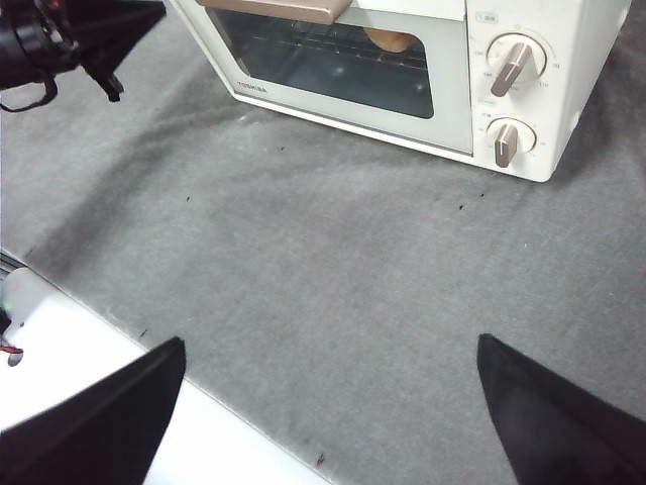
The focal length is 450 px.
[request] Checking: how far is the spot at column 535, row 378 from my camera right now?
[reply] 0.095 m.
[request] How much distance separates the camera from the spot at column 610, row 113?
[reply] 0.420 m.
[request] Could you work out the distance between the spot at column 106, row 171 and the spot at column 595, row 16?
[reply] 0.546 m.
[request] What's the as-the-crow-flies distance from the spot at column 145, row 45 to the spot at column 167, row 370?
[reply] 0.713 m.
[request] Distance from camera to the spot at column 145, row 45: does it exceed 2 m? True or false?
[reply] False.
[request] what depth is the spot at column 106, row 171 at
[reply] 0.586 m.
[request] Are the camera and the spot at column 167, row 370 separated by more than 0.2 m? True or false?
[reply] False.
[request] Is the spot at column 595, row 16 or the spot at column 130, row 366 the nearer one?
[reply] The spot at column 130, row 366.
